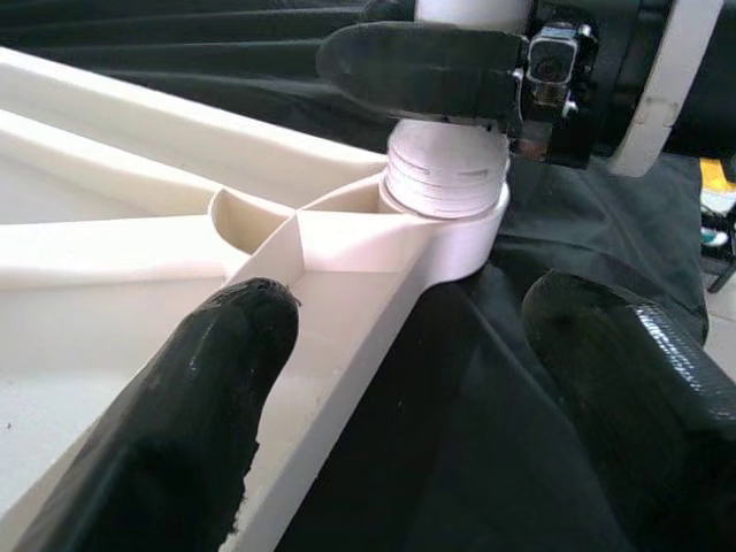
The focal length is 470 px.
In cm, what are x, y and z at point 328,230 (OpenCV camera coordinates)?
(-1.9, -1.8, 19.4)

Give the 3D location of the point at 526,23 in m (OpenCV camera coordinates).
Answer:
(0.041, -0.067, 0.123)

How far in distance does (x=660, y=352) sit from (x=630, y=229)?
0.231 metres

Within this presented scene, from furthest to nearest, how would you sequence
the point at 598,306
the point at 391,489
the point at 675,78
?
the point at 391,489 → the point at 675,78 → the point at 598,306

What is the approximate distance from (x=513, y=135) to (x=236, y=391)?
101 mm

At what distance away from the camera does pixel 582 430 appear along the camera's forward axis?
0.255 ft

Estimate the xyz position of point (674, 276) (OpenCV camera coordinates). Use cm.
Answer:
(15.6, 0.1, 24.0)

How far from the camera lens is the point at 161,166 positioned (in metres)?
0.223

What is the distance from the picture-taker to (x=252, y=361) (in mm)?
76

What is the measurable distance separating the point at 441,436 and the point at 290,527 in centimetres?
6.0

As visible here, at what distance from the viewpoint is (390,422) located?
0.575 ft

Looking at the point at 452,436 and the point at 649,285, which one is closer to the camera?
the point at 452,436

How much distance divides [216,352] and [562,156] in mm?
109

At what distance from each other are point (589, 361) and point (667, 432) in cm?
1.8

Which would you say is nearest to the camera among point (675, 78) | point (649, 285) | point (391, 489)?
point (675, 78)

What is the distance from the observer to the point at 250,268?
0.169m

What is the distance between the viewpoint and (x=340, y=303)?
0.194m

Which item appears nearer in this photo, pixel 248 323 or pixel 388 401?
pixel 248 323

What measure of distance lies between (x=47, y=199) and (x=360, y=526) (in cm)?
22.9

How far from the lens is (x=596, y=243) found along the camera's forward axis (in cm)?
25.3

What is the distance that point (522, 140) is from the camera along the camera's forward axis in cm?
13.1

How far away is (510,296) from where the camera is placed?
22.3 cm

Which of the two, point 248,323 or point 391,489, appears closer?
point 248,323
